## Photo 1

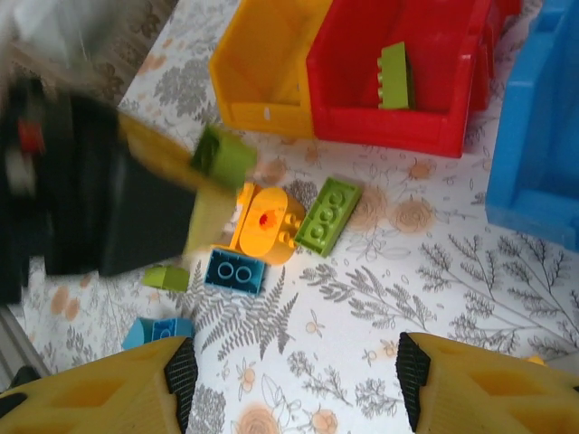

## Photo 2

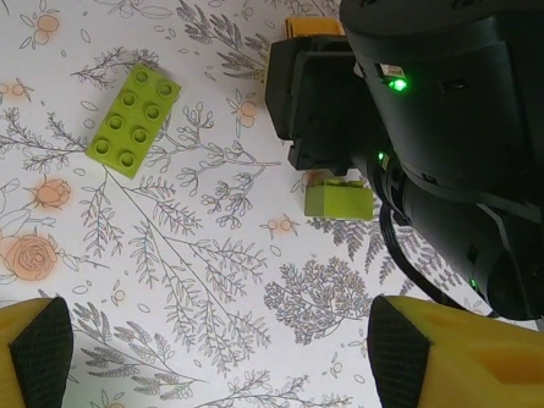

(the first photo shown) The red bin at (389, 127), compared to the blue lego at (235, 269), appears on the right side in the image.
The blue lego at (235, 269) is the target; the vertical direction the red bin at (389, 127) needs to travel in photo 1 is down.
